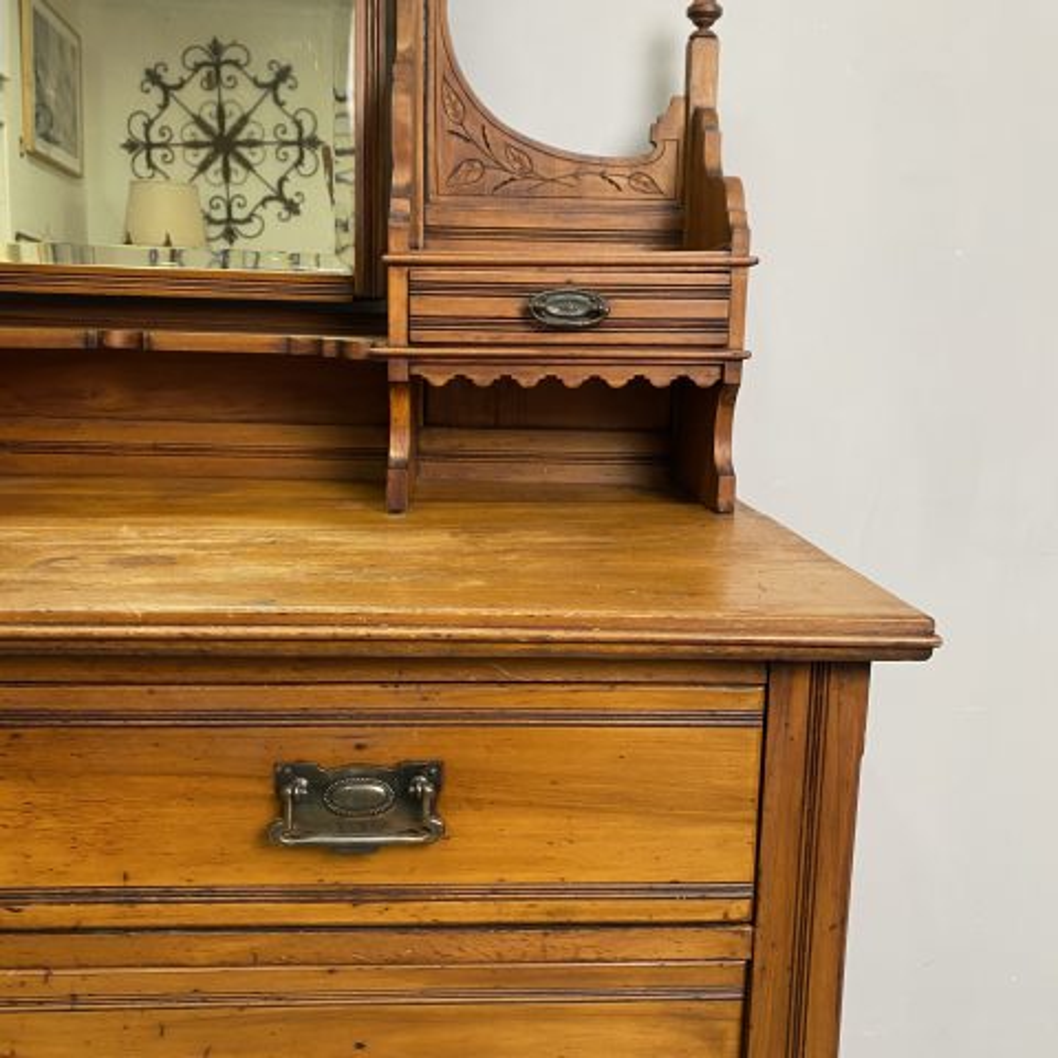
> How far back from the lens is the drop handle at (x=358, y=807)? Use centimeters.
96.4 cm.
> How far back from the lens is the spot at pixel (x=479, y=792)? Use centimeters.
97.3 cm.
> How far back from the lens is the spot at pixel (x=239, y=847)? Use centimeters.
96.9 cm.
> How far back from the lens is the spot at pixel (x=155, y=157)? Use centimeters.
126.0 cm.
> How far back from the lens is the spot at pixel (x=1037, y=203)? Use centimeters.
141.7 cm.
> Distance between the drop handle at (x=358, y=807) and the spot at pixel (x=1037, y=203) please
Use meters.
0.840 m.
